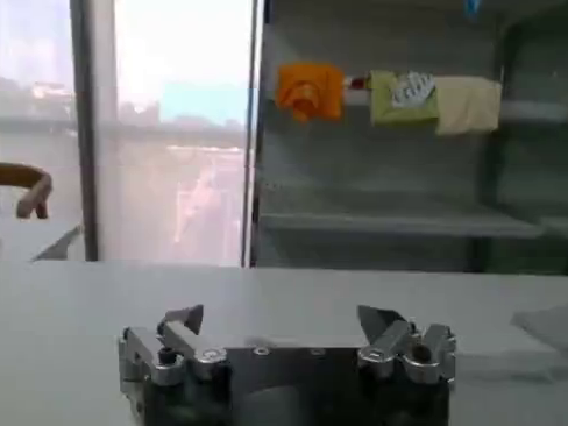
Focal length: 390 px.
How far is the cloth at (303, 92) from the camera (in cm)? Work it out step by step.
Real span ~ 18.1 cm
Endpoints: (276, 92), (342, 92)
Span in pixels = 342 - 276 = 66 px
Depth = focal length * real span / span in pixels = 390 * 18.1 / 66 = 107.0 cm
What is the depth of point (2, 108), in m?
1.61
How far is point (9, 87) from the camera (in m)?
1.59
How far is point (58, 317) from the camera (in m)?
0.43
